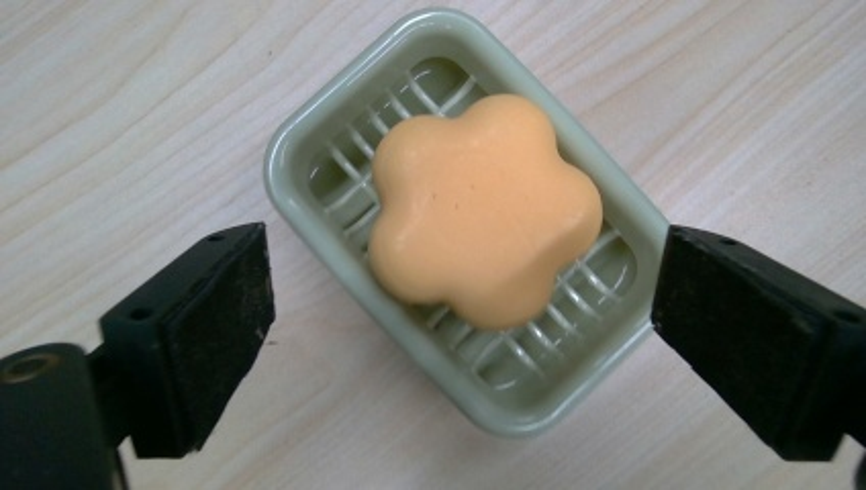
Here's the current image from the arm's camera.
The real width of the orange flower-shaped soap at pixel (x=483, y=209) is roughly 61 mm.
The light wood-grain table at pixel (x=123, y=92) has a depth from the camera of 166 mm.
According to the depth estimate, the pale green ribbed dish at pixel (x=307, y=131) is 133 mm from the camera.
